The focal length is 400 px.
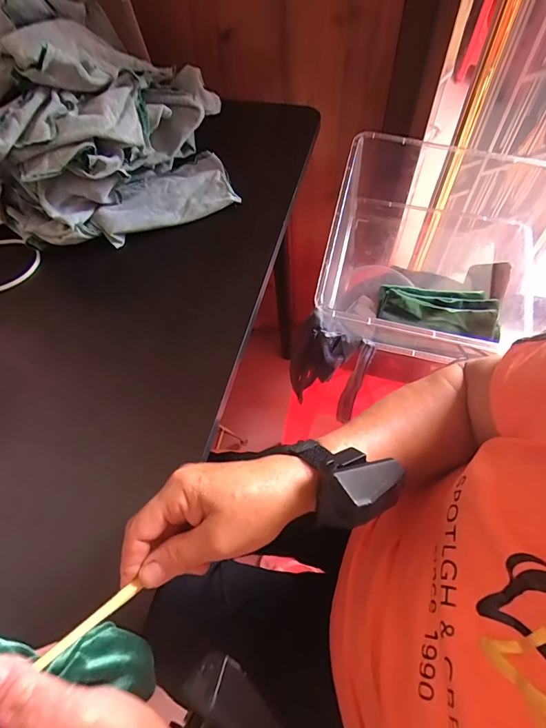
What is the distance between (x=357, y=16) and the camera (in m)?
0.532

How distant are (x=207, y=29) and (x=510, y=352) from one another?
1.885ft

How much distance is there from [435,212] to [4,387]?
0.698 metres

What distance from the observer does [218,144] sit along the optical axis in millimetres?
635

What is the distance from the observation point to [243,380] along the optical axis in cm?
119.3

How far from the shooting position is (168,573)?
25.9 cm

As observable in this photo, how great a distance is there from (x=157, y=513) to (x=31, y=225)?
1.262 ft

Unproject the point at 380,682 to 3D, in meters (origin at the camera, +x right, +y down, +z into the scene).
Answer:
(0.078, 0.230, 0.287)

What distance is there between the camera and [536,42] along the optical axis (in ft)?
1.794

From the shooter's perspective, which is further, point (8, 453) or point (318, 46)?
point (318, 46)

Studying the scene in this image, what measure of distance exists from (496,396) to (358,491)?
0.134 m

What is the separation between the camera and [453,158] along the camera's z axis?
589 mm

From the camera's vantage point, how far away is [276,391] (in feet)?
3.970

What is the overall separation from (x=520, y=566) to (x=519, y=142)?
2.681 feet

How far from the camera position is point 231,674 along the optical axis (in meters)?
0.227

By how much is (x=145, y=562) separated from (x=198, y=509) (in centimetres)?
5.0

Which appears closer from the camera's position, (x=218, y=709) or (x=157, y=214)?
(x=218, y=709)

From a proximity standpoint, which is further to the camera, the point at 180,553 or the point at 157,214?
the point at 157,214

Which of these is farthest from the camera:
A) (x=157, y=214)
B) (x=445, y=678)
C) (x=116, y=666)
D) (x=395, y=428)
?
(x=157, y=214)

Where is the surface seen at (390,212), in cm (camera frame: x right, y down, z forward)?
(20.5, -26.4, 69.3)

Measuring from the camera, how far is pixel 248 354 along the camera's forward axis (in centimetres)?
118.1

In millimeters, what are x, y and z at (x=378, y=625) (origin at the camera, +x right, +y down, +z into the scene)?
(83, 206, 314)

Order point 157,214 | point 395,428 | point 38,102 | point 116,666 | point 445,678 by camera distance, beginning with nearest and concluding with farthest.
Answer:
point 445,678
point 116,666
point 395,428
point 38,102
point 157,214
